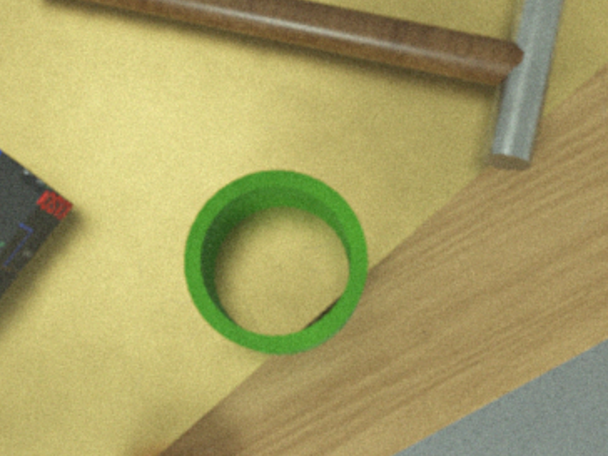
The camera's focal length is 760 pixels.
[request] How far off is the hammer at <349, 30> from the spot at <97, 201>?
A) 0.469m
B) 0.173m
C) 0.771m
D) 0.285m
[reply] B)
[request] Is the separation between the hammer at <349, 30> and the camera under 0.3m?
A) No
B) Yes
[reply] A)
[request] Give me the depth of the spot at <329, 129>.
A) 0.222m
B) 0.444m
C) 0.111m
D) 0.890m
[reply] B)
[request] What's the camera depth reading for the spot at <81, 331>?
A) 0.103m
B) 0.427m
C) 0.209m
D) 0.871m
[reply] B)
